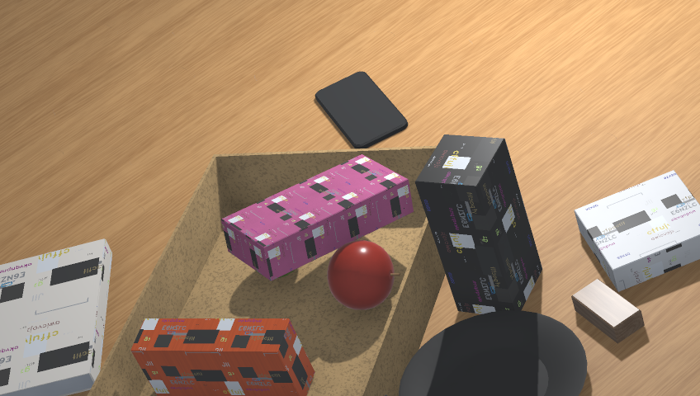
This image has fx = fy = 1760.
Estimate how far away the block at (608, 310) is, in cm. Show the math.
Physical size ≈ 3.9 cm
Edges: (596, 326), (620, 295)
Apparent size = √((620 - 596)² + (326 - 295)²) = 39 px
Depth = focal length · physical size / apparent size = 1760 · 3.9 / 39 = 176.0 cm
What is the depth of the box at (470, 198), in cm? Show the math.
Physical size ≈ 18.8 cm
Edges: (452, 135), (503, 310)
Apparent size = √((503 - 452)² + (310 - 135)²) = 182 px
Depth = focal length · physical size / apparent size = 1760 · 18.8 / 182 = 181.8 cm
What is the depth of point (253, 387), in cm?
178.7
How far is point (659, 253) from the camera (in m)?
1.772
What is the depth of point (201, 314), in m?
1.943
